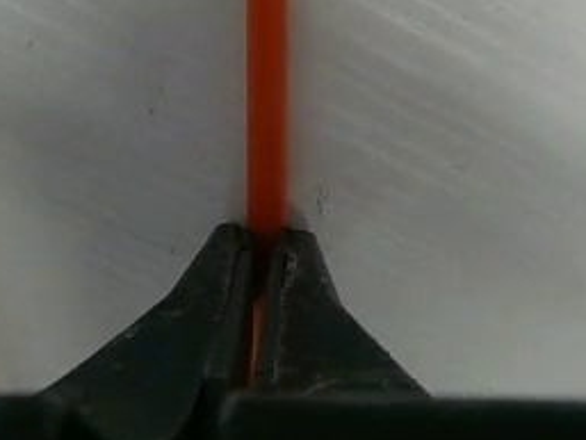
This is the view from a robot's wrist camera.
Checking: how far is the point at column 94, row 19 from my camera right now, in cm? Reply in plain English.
Looking through the camera, the point at column 94, row 19 is about 13.0 centimetres away.
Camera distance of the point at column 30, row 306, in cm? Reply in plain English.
The point at column 30, row 306 has a depth from the camera of 16.0 centimetres.
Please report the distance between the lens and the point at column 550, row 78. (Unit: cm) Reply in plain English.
The point at column 550, row 78 is at a depth of 13.4 centimetres.
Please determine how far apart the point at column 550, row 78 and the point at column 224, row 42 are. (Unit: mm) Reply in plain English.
A string stretched from the point at column 550, row 78 to the point at column 224, row 42 would measure 49 millimetres.
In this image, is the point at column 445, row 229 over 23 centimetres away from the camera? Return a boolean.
False
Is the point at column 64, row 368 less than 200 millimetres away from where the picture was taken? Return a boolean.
True
